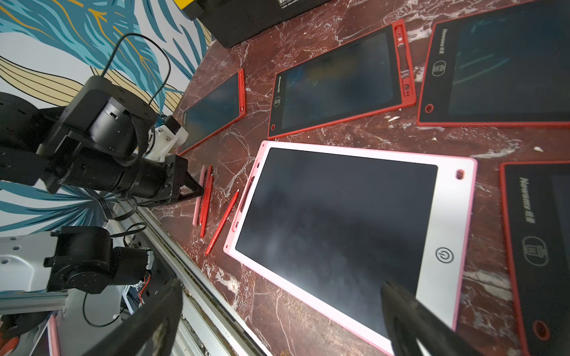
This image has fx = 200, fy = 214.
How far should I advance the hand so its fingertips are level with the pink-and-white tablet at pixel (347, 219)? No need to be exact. 13 centimetres
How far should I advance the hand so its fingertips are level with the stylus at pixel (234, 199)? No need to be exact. 23 centimetres
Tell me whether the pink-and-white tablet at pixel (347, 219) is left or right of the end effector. right
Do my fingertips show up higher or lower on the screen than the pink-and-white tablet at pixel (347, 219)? lower
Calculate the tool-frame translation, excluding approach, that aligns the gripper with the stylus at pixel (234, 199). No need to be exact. left: 8 centimetres, down: 11 centimetres
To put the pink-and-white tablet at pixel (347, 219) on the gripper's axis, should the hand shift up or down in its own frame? down
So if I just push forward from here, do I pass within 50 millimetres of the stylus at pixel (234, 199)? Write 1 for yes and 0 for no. 0
